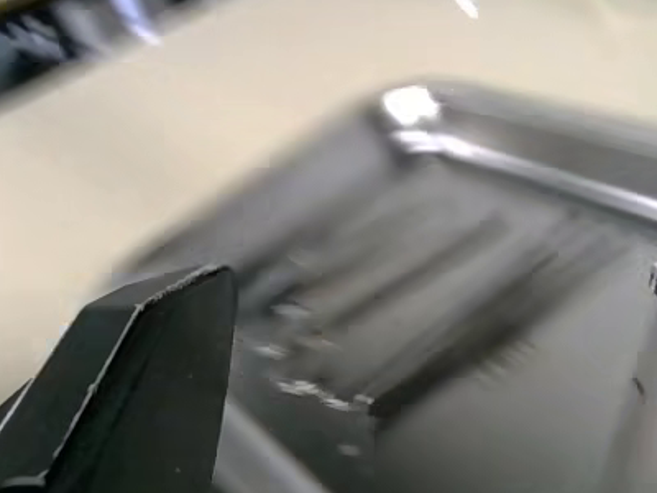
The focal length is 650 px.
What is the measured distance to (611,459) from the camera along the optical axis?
16.7 centimetres

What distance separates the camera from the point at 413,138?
304 millimetres

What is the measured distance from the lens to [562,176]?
0.26 meters

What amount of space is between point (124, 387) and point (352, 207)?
0.757 feet

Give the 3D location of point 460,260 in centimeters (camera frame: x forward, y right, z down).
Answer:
(24.7, 5.1, 0.5)

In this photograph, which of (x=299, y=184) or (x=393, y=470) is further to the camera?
(x=299, y=184)

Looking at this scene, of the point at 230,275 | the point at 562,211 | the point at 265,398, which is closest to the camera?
the point at 230,275

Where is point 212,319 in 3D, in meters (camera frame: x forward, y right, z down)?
(0.092, -0.016, 0.010)

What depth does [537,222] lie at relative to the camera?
24.9 centimetres

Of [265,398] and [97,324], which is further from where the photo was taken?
[265,398]

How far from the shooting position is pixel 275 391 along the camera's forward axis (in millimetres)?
221

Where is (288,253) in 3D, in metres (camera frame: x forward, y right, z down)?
(0.278, -0.017, 0.003)

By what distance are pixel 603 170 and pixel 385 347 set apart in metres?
0.11

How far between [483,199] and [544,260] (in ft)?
0.16

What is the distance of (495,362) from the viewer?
0.672ft

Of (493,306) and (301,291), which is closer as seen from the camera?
(493,306)

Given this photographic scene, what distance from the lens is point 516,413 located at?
7.40 inches

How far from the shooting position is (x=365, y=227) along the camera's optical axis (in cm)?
28.0

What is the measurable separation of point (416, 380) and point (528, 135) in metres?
0.12

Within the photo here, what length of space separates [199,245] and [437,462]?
148 millimetres

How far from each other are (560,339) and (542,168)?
8.8 centimetres

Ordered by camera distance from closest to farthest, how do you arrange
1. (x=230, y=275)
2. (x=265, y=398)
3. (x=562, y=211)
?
(x=230, y=275), (x=265, y=398), (x=562, y=211)

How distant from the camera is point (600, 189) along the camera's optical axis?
9.57 inches
